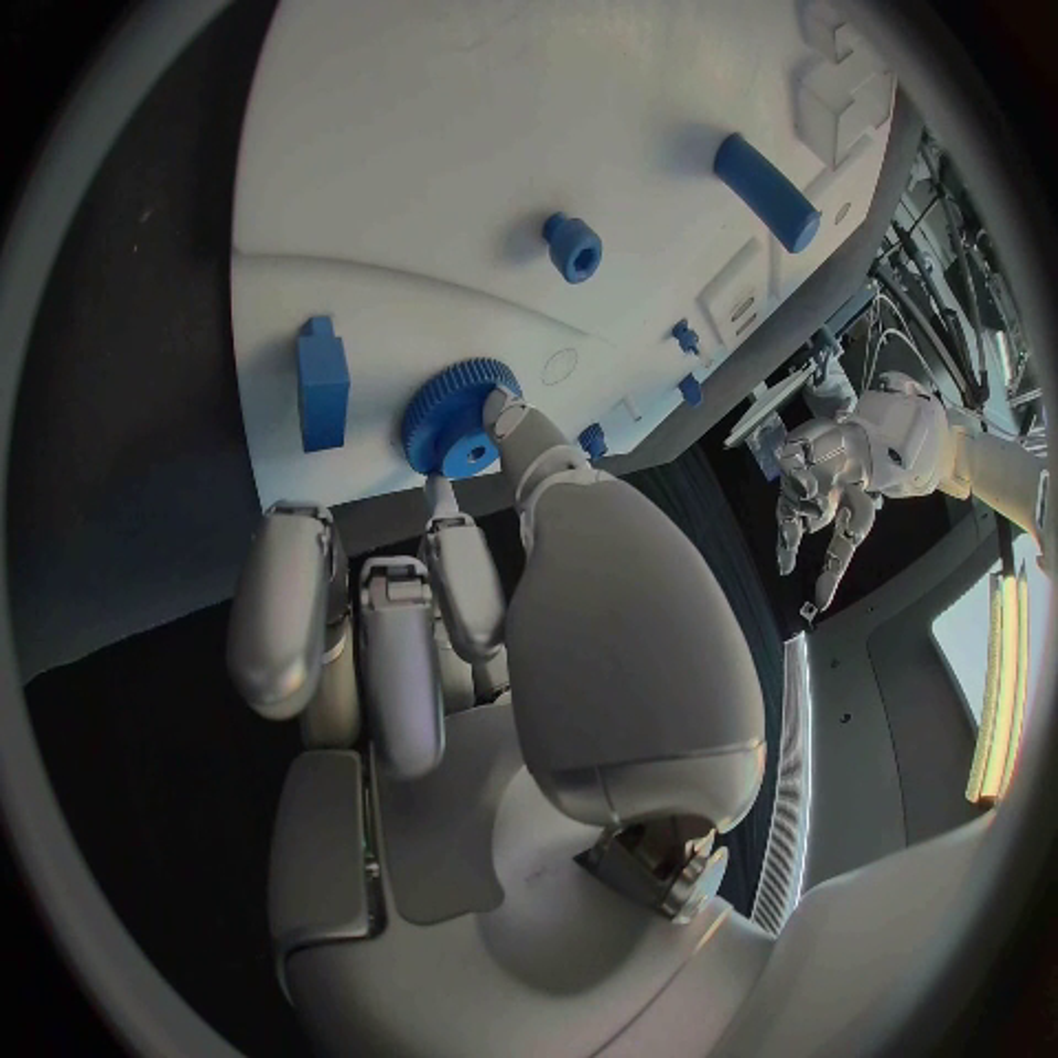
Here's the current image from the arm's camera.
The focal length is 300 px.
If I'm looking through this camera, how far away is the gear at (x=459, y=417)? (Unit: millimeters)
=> 118 mm
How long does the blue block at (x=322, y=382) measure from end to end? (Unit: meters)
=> 0.031 m
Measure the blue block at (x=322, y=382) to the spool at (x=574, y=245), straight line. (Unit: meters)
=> 0.066 m
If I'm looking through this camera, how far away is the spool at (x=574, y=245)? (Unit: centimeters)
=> 6.1 cm
